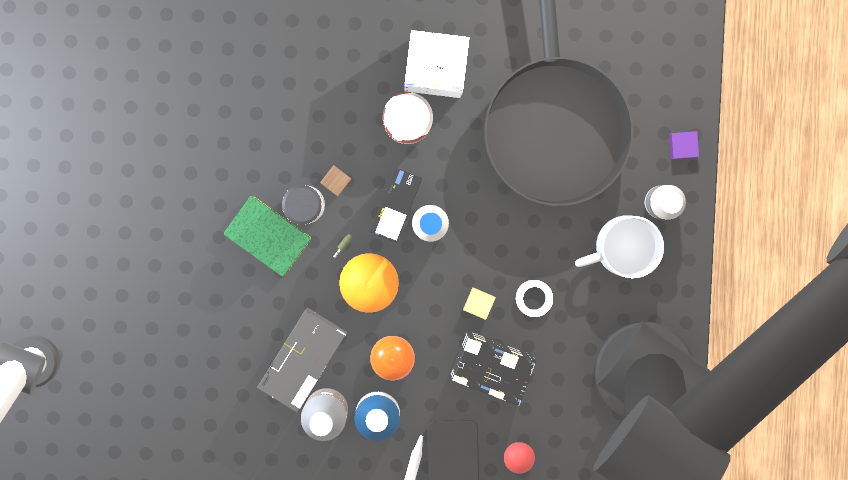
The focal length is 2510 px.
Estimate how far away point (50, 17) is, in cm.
346.2
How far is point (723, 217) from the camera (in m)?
4.166
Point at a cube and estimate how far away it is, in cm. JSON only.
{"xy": [479, 303], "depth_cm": 343.9}
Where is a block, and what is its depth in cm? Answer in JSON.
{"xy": [335, 180], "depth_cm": 343.7}
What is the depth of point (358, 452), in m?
3.474
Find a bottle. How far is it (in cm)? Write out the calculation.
Pixel: (665, 202)
Edges: (665, 185), (665, 218)
Span in pixels = 218 − 185 = 33 px
True span ≈ 4.4 cm
Depth = focal length × true span ÷ span in pixels = 2510 × 4.4 ÷ 33 = 334.7 cm
